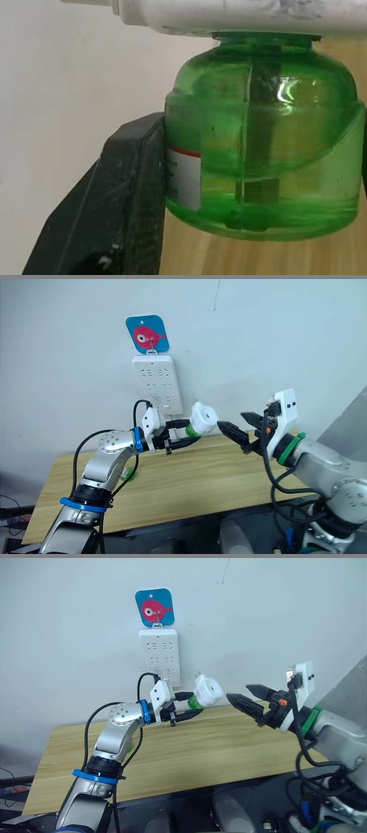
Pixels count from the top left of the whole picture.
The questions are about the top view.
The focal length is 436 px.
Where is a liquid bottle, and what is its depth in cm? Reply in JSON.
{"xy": [262, 140], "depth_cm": 7.9}
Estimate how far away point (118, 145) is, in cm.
8.0
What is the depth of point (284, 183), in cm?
8.0
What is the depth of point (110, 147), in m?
0.080
